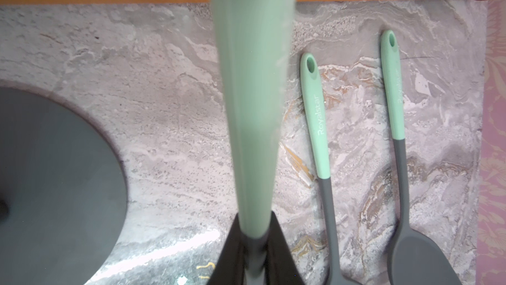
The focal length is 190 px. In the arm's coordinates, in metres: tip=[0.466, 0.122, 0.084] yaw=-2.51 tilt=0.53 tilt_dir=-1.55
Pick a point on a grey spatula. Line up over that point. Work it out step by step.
Grey spatula: pixel (418, 263)
Going straight down, the gripper lands at: (228, 176)
Offset right in the picture ≈ 0.233 m
Offset up in the picture ≈ -0.120 m
Picture right, in the arm's axes = (cos(yaw), sin(yaw)) = (cos(-2.51), sin(-2.51)) = (-0.807, -0.590)
Picture up, in the arm's axes = (-sin(yaw), cos(yaw)) = (0.590, -0.807)
Move = offset right · picture right + offset up · picture up = 0.233 · (-0.807, -0.590) + (-0.120) · (0.590, -0.807) = (-0.259, -0.041) m
New position = tip + move = (0.466, 0.122) + (-0.259, -0.041) = (0.207, 0.081) m
Length of the move = √((-0.259)² + (-0.041)²) = 0.262 m
Already lined up (within 0.02 m)? 0.262 ≥ 0.02, so no
